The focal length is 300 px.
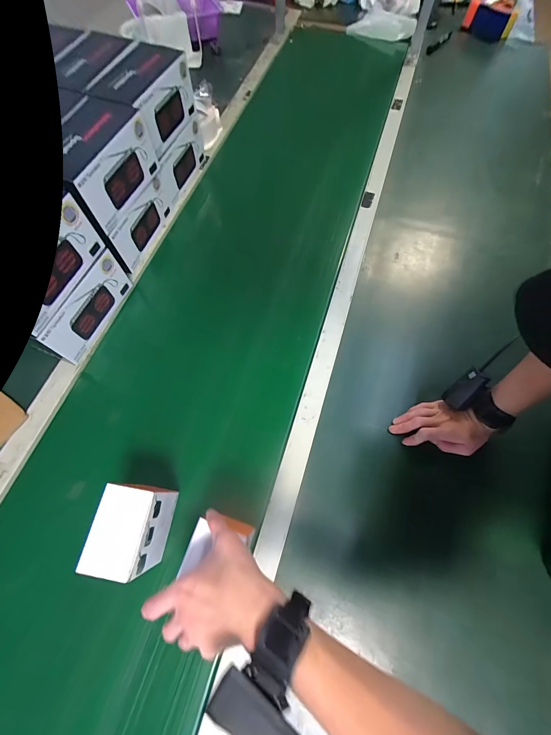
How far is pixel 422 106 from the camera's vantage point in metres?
0.939

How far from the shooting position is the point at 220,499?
1.876ft

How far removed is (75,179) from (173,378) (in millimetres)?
359

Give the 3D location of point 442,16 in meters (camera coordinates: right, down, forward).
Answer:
(0.591, -1.246, 1.080)

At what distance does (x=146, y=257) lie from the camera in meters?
0.648

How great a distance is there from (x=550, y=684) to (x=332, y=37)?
174.3 cm

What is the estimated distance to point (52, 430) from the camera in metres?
0.524

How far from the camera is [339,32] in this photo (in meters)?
1.094

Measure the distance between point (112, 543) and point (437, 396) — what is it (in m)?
0.660

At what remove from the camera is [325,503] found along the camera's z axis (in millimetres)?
568

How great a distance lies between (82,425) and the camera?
21.73 inches

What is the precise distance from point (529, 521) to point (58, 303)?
0.802 metres

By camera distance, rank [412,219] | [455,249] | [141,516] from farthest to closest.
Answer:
[412,219]
[455,249]
[141,516]

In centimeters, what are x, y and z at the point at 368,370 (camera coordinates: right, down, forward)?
(21.8, 0.6, 71.6)

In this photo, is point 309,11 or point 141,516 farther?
point 309,11

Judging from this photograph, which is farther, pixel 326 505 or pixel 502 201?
pixel 502 201

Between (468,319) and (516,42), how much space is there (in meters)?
1.042

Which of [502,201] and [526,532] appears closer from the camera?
[526,532]

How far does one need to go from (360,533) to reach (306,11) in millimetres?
1683

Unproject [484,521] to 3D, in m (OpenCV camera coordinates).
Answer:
(0.336, 0.248, 0.490)

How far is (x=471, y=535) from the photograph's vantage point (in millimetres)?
491

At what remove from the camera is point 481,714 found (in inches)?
14.04

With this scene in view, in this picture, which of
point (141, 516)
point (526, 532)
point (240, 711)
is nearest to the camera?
point (240, 711)
